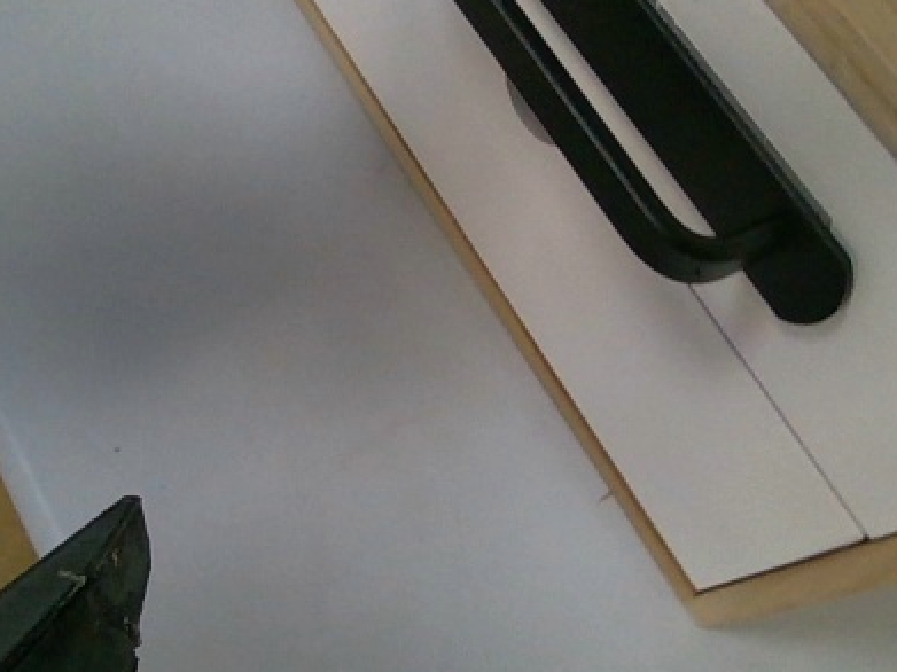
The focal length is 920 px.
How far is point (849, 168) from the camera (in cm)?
19.4
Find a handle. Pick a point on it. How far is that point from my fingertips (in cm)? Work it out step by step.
Where the fingertips would meet: pixel (506, 523), depth: about 10.0 cm
Handle: pixel (771, 237), depth: about 21.0 cm
Forward = object depth - fingertip depth = 21.0 - 10.0 = 11.0 cm
Right of the fingertips: about 7.0 cm
Down from the fingertips: about -4.1 cm
Distance = sqrt(forward^2 + right^2 + down^2) = sqrt(11.0^2 + 7.0^2 + (-4.1)^2) = 13.7 cm
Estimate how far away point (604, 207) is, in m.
0.217
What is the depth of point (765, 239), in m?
0.209
